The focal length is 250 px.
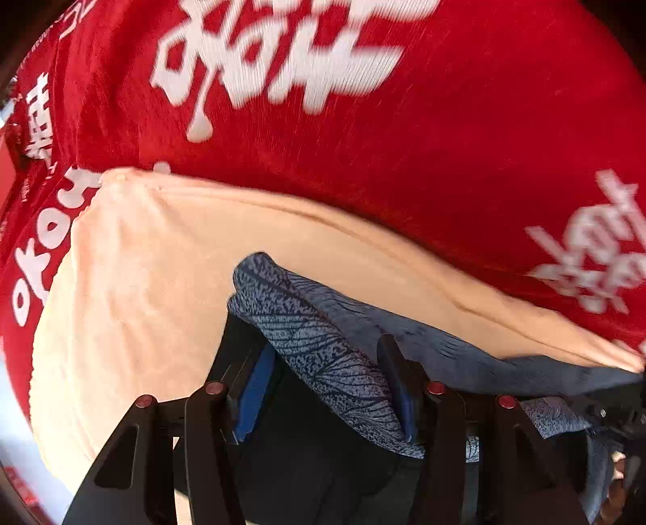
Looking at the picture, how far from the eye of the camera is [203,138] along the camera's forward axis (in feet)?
0.613

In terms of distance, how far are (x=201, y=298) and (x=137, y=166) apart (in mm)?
227

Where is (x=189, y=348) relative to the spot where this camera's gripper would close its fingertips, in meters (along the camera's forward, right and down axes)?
(0.046, -0.110, 0.025)

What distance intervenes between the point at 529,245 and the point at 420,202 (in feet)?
0.352

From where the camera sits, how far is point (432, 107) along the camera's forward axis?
0.123 m

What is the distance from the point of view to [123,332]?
0.169 m

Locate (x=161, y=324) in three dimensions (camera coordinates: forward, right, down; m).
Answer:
(0.180, -0.142, 0.043)

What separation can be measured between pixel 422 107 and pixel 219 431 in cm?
19.4

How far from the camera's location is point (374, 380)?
93mm

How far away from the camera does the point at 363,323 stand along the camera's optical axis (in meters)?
0.169

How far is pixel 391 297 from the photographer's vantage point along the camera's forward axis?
0.216 meters

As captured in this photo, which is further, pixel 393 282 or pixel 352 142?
pixel 393 282

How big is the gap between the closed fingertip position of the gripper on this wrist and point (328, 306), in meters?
0.047

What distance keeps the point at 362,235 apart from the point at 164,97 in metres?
0.237

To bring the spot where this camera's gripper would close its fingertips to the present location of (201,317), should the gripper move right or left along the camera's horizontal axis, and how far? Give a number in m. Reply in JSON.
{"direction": "left", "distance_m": 0.103}

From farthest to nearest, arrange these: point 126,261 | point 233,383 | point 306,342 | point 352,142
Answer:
1. point 126,261
2. point 352,142
3. point 306,342
4. point 233,383

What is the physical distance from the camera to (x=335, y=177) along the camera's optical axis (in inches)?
7.67

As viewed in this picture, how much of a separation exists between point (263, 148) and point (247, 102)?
0.044 metres

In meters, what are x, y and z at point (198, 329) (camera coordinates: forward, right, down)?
(0.184, -0.105, 0.045)

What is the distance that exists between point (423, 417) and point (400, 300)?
0.153 meters

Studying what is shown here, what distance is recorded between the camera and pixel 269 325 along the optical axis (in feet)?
0.364

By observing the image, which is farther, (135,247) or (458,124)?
(135,247)

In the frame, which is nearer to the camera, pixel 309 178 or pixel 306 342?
pixel 306 342

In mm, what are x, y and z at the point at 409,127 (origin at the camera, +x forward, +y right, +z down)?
(139, 56, -99)

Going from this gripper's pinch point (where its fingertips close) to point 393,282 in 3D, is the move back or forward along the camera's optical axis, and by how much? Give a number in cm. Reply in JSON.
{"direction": "forward", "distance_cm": 9.1}

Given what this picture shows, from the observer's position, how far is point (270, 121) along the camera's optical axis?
160 mm

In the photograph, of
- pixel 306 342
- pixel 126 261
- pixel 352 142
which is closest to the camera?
pixel 306 342
